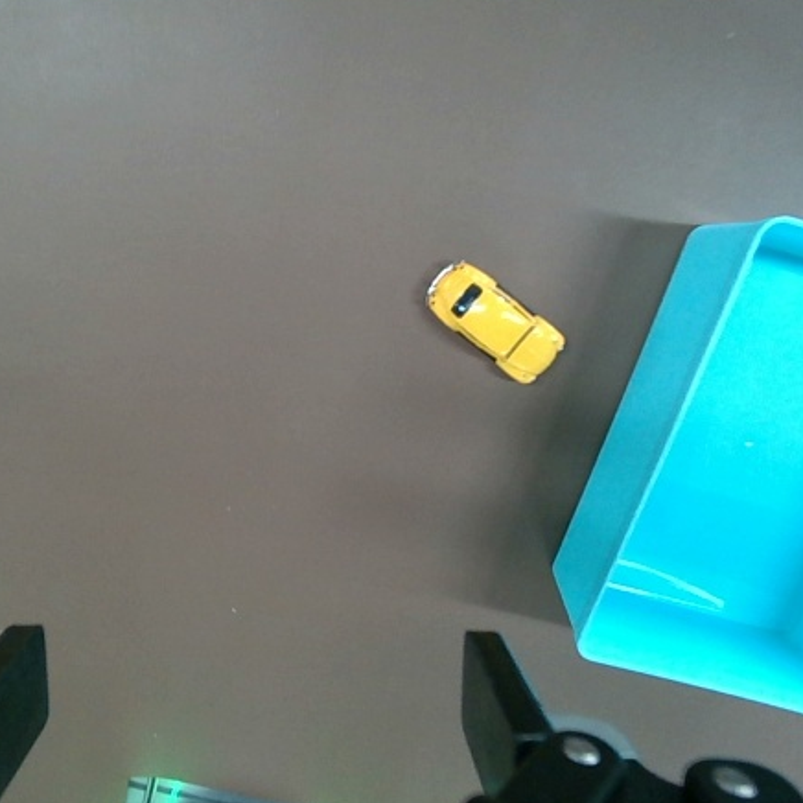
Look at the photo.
Along the gripper's pointing direction, the yellow beetle car @ (465, 297) lies ahead of the fingertips by 0.36 m.
I need to move sideways to line up with the yellow beetle car @ (465, 297), and the move is 0.13 m to the right.
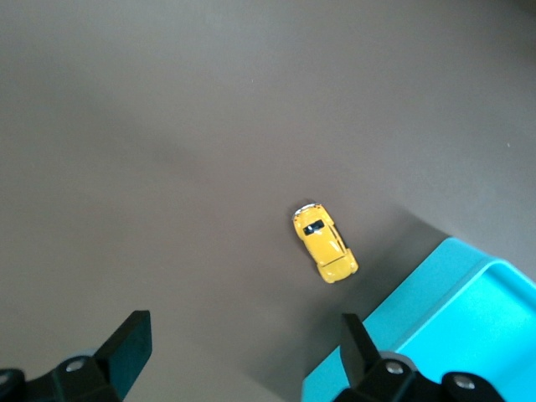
Along the gripper's pointing direction, the turquoise bin @ (461, 314) lies ahead of the fingertips by 0.26 m.
I need to move sideways to line up with the yellow beetle car @ (315, 226), and the move is 0.07 m to the right.
